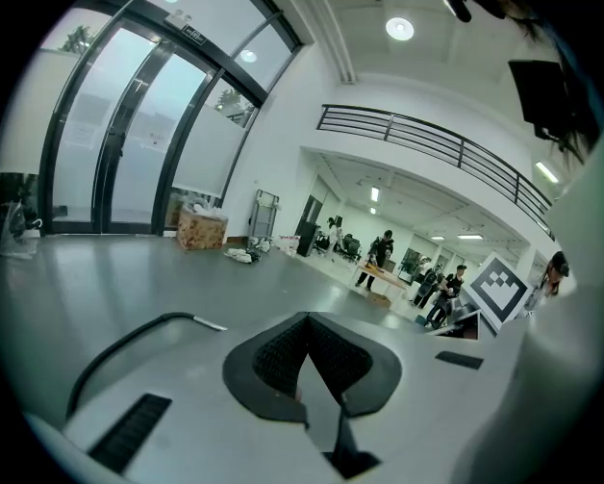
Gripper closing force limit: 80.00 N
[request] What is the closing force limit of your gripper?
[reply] The closing force limit of the gripper is 80.00 N.
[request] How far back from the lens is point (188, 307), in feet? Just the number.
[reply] 3.0
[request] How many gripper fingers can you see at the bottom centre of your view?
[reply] There are two gripper fingers.
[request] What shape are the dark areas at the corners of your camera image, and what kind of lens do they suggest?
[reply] Rounded dark corners, suggesting a fisheye lens
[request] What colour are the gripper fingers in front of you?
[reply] The gripper fingers are black.
